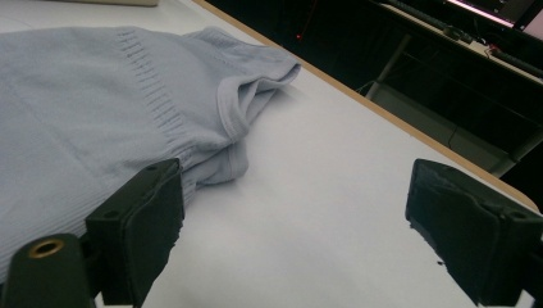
1. Could you check which is nearer to the camera, pixel (x=351, y=191) or pixel (x=409, y=258)?
pixel (x=409, y=258)
2. Depth of pixel (x=136, y=185) from the viewer?
76 millimeters
3. I'm trying to figure out if pixel (x=302, y=112) or pixel (x=465, y=85) is closer to the camera. Which?
pixel (x=302, y=112)
4. What's the depth to pixel (x=409, y=137)?
372 millimeters
5. need distance pixel (x=97, y=63) to pixel (x=409, y=258)
250 millimeters
6. So how far away from us is pixel (x=97, y=63) in this picture?
177 millimeters
7. Please compute the straight-line distance between pixel (x=302, y=112) and pixel (x=409, y=137).
162 millimeters
8. Judging from the image, how far is pixel (x=465, y=85) from pixel (x=136, y=185)?
1802 millimeters
